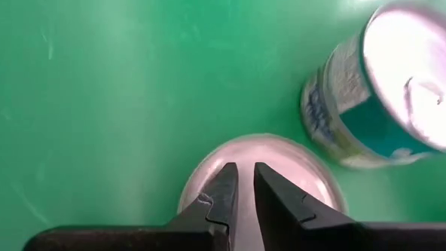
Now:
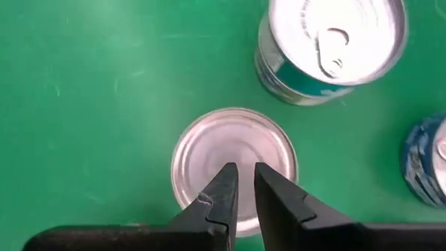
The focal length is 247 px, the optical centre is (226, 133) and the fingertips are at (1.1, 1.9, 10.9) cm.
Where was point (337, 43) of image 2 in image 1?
[429, 100]
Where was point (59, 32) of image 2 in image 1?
out of view
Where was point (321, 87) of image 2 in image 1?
[404, 143]
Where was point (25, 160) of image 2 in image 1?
out of view
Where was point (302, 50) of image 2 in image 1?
[395, 92]
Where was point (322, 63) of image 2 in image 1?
[412, 117]
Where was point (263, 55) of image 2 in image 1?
[327, 91]
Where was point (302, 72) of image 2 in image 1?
[392, 117]
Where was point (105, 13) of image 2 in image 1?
out of view
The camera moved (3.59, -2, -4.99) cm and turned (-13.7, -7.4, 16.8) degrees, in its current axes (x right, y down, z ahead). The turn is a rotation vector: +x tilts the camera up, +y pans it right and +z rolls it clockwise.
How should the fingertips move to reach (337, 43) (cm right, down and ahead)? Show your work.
Match in image 1: (429, 100)
Lens distortion: small
Corrected for the turn = (429, 100) rotated by (13.7, 7.4, -16.8) degrees = (482, -51)
Parallax in x = 482 - 337 = 145 px
Pixels from centre = 482 - 226 = 256 px
Depth = (focal length * move right - pixels from centre * move ahead) / parallax = (247 * 3.59 - 256 * (-4.99)) / 145 = (886.73 - (-1277.44)) / 145 = 2164.17 / 145 = 14.9 cm
Right of the camera = (x - centre x) * depth / focal length = (337 - 226) * 14.9 / 247 = 6.7 cm
Down from the camera = (y - centre y) * depth / focal length = (43 - 133) * 14.9 / 247 = -5.4 cm
From the fingertips = (right, down, depth) - fingertips = (6.7, -5.4, 14.9) - (1.1, 1.9, 10.9) = (5.6, -7.3, 4.0) cm
Is that point where the fingertips would close? no
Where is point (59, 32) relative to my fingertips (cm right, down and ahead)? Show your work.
Match in image 1: out of view, so can't triangulate
Depth by eye ~ 20.1 cm
Right of the camera ~ -13.8 cm
Down from the camera ~ -8.3 cm
From the fingertips = (right, down, depth) - fingertips = (-13.8, -8.3, 20.1) - (1.1, 1.9, 10.9) = (-14.9, -10.2, 9.2) cm
Is that point where the fingertips would close? no
